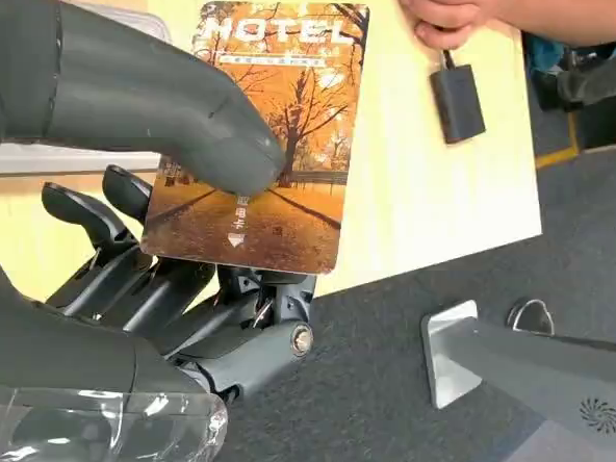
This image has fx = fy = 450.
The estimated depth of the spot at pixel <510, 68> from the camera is 1.7 feet.
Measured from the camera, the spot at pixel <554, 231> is 6.9 feet away.
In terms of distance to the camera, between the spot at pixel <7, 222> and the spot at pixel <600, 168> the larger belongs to the spot at pixel <600, 168>.
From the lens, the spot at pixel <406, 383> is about 5.1 feet away.
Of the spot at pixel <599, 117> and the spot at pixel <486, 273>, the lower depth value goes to the spot at pixel <486, 273>.
